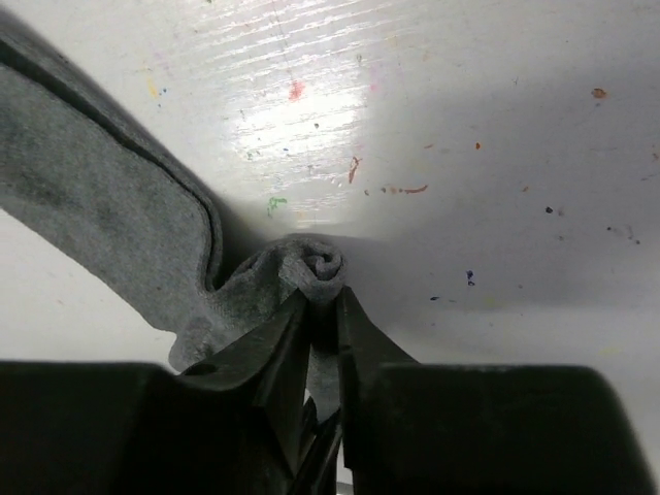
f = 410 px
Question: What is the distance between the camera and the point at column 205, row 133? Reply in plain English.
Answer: Maybe 12.7 cm.

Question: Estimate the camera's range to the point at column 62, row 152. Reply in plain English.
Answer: It's 14.1 cm away.

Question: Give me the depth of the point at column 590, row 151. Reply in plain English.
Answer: Somewhere near 9.8 cm.

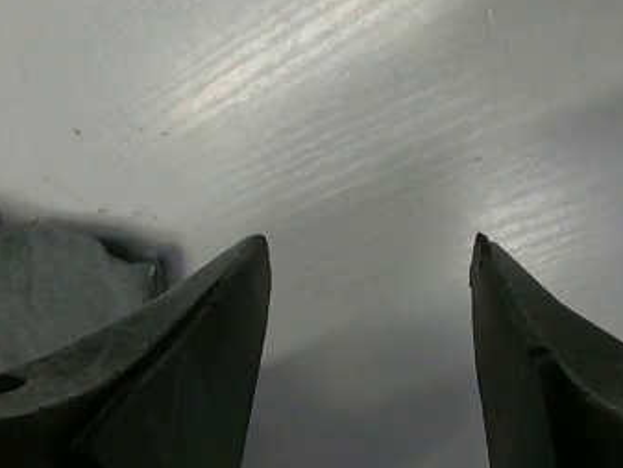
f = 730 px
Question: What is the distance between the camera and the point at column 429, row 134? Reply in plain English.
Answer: Maybe 22.3 cm.

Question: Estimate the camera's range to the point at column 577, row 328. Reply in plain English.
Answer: It's 9.5 cm away.

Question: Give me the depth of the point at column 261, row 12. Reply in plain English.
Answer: Somewhere near 23.4 cm.

